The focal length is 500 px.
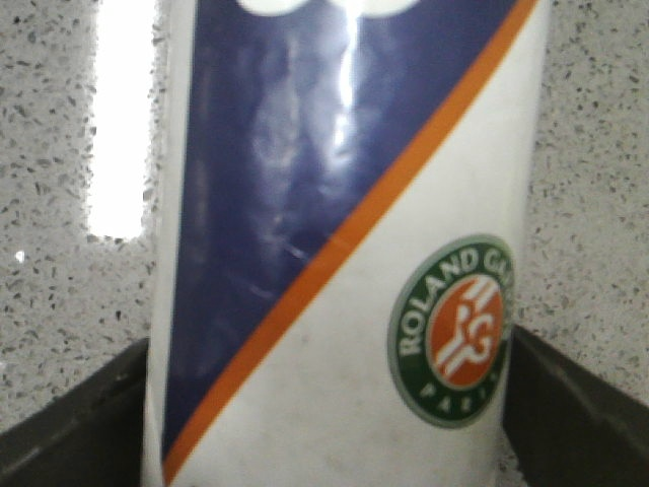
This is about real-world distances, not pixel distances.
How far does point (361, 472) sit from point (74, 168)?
10.7cm

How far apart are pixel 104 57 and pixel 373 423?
114 millimetres

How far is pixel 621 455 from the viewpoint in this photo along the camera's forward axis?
0.070m

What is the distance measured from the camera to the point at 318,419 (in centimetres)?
6.9

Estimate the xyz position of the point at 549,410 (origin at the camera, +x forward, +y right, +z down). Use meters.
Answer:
(0.092, 0.042, 0.033)

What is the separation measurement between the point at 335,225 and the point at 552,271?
0.119m

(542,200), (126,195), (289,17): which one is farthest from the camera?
(542,200)

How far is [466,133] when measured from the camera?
6.9 cm

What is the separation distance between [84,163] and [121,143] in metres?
0.011

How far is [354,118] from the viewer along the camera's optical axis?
65 millimetres

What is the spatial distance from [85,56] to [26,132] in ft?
0.081

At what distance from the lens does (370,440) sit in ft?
0.231

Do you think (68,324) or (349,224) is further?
(68,324)

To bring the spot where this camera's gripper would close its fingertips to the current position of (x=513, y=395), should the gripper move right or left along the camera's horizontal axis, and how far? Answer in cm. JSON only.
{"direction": "right", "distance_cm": 3.7}

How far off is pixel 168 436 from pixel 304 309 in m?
0.029

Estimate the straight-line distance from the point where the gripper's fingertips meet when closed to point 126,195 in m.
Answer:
0.072

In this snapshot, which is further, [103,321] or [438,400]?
[103,321]

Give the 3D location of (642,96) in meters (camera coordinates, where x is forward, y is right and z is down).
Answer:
(0.160, 0.102, -0.043)

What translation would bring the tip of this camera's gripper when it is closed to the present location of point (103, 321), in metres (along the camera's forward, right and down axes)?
(0.021, -0.062, -0.008)

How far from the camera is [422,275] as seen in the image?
0.069m

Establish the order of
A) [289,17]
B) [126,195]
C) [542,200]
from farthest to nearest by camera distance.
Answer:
[542,200], [126,195], [289,17]

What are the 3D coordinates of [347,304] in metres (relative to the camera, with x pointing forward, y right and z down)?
(0.068, 0.004, 0.010)

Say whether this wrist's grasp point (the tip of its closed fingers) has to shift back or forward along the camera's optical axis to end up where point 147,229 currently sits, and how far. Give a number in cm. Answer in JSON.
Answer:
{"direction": "forward", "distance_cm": 2.1}

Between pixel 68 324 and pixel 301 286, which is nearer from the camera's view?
pixel 301 286

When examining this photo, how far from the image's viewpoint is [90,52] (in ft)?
0.428

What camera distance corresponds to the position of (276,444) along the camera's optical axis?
0.226ft

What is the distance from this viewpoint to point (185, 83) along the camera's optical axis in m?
0.072
